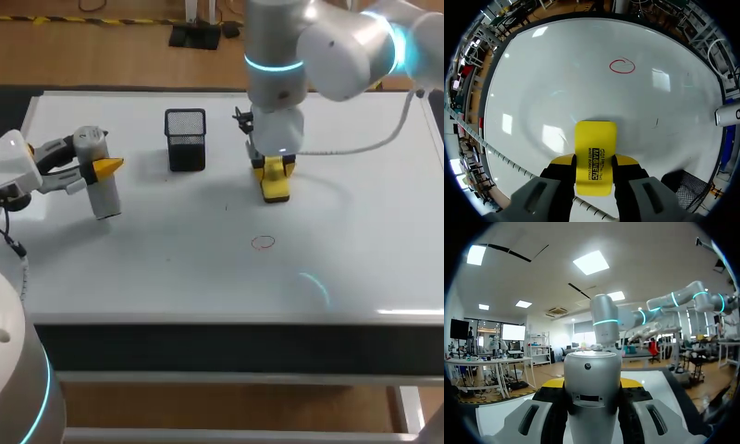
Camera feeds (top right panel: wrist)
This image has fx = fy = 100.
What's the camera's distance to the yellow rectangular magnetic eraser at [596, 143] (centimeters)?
10.0 cm.
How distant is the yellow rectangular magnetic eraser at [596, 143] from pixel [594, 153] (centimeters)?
1.1 cm.
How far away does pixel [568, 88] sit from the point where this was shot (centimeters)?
14.4 cm.
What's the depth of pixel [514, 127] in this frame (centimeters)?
14.5 cm.
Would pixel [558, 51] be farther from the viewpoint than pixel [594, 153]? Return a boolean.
True
